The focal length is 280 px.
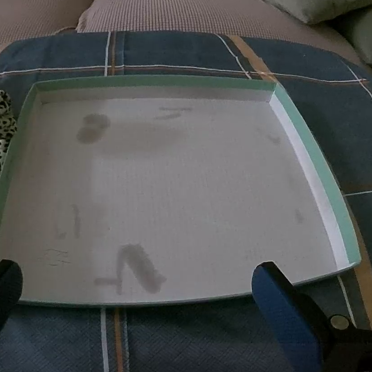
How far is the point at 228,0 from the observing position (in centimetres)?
60.5

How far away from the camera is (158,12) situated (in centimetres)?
52.4

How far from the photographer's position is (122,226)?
0.700 ft

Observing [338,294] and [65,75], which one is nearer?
[338,294]

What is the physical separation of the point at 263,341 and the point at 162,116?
238 millimetres

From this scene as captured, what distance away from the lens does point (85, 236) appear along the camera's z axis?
0.20 m

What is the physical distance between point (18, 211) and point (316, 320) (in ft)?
0.74

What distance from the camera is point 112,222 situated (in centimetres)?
21.4

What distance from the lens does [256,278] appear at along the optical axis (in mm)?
107

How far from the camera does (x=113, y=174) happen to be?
0.24 m

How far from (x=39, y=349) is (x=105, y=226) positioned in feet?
0.36

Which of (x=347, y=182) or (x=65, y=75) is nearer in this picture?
(x=347, y=182)

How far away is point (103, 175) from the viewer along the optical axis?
238 millimetres

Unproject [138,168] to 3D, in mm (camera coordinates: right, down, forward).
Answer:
(-43, -16, 248)

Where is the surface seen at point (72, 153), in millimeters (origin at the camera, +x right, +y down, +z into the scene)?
(-107, -31, 247)

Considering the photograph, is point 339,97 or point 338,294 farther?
point 339,97

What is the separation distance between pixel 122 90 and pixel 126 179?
118 millimetres
